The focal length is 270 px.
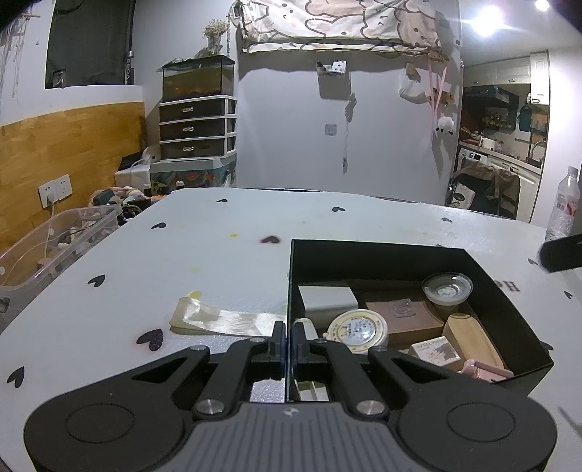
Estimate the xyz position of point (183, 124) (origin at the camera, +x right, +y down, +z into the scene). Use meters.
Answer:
(-0.469, -0.624, 1.019)

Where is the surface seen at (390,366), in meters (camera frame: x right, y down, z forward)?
(0.032, 0.032, 0.078)

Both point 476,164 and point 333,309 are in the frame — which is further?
point 476,164

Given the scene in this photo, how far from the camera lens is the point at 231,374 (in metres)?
0.08

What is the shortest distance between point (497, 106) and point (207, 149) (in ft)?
10.96

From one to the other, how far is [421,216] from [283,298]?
40.9 cm

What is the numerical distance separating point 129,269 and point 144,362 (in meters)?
0.17

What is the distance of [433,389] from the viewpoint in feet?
0.20

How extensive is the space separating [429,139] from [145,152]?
1.44 metres

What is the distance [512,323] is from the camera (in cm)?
17.4

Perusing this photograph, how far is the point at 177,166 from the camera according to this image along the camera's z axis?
1.05 meters

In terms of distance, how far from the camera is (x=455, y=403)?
53mm

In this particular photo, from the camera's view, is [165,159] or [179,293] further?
[165,159]

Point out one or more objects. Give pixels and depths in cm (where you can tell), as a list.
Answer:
- grey-white box (327, 300): 24.8 cm
- clear-lidded jar (446, 289)
- round tin (358, 330): 21.8 cm
- small printed box (435, 350): 19.8 cm
- clear plastic bin (55, 247)
- plastic bottle (566, 203)

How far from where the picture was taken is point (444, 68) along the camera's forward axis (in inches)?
35.27

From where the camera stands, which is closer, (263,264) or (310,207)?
(263,264)

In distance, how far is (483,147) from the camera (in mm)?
2146

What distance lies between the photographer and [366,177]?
1.28 meters
